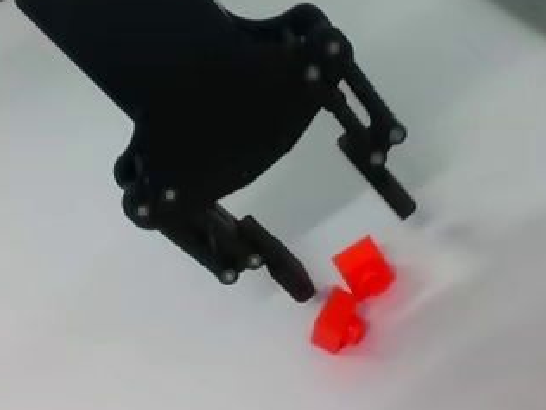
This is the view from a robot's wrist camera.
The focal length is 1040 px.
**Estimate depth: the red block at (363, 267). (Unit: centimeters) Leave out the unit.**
35.7

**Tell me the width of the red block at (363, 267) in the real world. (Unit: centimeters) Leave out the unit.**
1.5

